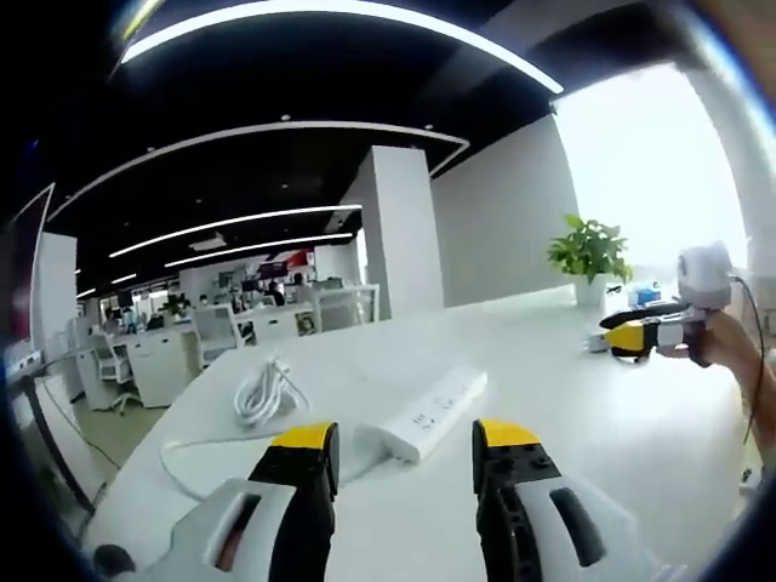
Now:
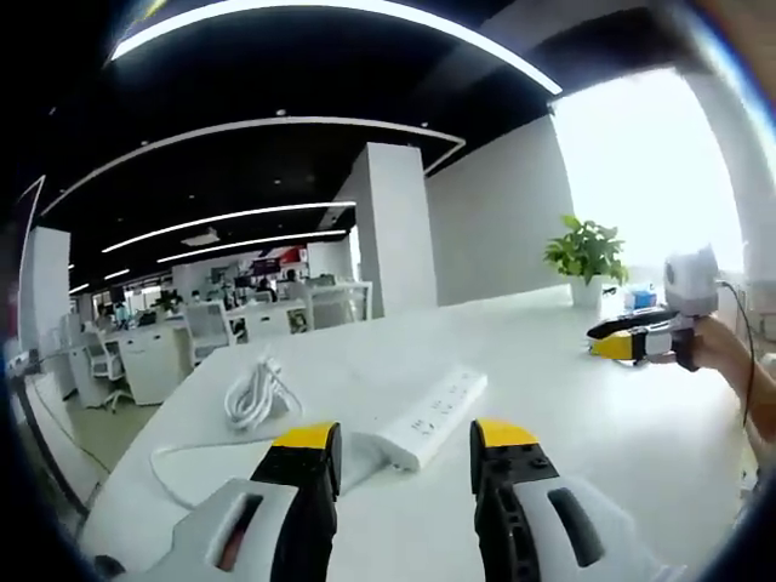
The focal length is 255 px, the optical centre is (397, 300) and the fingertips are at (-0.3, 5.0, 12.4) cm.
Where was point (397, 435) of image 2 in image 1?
[399, 429]
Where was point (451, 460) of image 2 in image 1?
[451, 452]
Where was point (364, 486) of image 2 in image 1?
[365, 479]
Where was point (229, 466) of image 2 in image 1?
[239, 460]
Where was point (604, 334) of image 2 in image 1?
[616, 323]
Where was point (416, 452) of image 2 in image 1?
[417, 445]
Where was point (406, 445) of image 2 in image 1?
[408, 438]
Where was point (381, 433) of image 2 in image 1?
[384, 426]
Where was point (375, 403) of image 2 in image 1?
[379, 401]
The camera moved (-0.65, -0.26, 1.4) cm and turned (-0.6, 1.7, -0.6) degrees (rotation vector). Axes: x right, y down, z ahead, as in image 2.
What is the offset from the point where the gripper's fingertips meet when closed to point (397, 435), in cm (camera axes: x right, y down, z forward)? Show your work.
In image 1: (399, 429)
Lens distortion: small
Without the rotation = (399, 429) rotated by (0.6, -1.7, 0.6) degrees = (390, 426)
Shift in y = 426 - 435 = -9 px, too small to triangulate
Estimated depth ≈ 22.8 cm
Right of the camera ≈ 0.0 cm
Down from the camera ≈ 13.4 cm
From the fingertips = (right, down, depth) - fingertips = (0.0, 13.4, 22.8) - (-0.3, 5.0, 12.4) = (0.3, 8.4, 10.4) cm
Between the fingers? no
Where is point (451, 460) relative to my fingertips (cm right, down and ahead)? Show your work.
In image 1: (451, 452)
Lens distortion: too large to triangulate
Estimated depth ≈ 20.9 cm
Right of the camera ≈ 5.3 cm
Down from the camera ≈ 15.5 cm
From the fingertips = (right, down, depth) - fingertips = (5.3, 15.5, 20.9) - (-0.3, 5.0, 12.4) = (5.6, 10.5, 8.5) cm
Between the fingers? no
